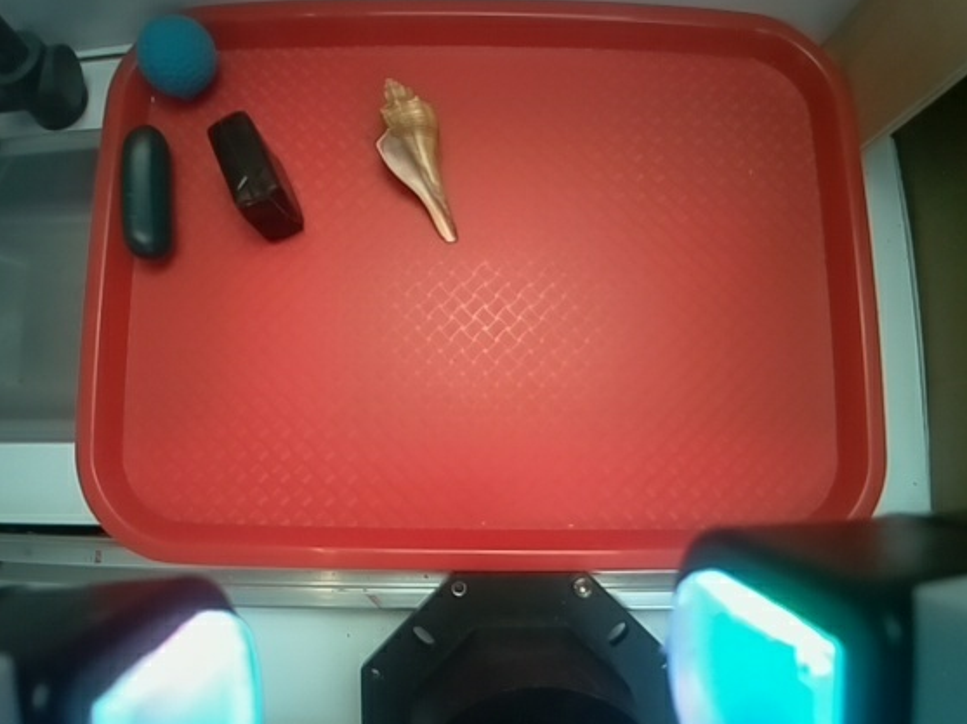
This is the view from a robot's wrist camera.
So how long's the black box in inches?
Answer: 2.4 inches.
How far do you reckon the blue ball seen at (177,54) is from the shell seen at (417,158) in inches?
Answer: 5.3 inches.
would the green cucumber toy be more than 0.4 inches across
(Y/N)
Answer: Y.
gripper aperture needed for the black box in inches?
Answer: 1.0 inches.
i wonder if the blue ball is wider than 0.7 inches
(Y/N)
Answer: Y.
